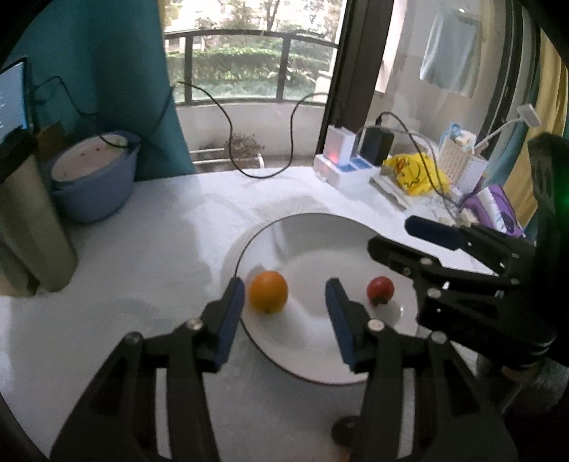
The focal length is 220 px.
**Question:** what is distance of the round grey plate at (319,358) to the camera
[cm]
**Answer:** 15.2 cm

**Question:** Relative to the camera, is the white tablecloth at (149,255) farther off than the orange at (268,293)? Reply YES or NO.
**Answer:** YES

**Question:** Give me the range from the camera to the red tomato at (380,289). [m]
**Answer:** 0.178 m

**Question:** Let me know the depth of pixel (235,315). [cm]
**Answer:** 9.7 cm

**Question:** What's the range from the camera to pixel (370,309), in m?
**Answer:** 0.185 m

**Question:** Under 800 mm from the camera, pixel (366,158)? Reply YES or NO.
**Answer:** YES

